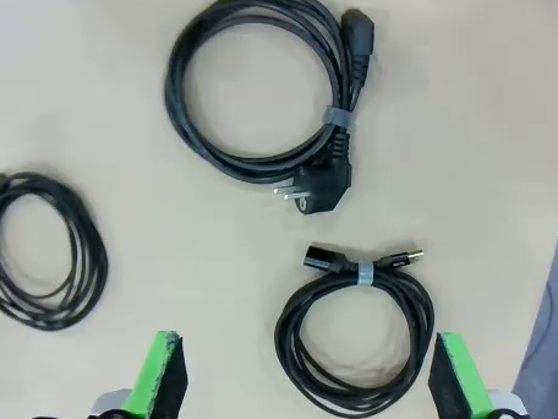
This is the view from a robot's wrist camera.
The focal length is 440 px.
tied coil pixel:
x=365, y=277
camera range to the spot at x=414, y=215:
33.9cm.
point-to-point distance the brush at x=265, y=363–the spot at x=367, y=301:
Not in the image.
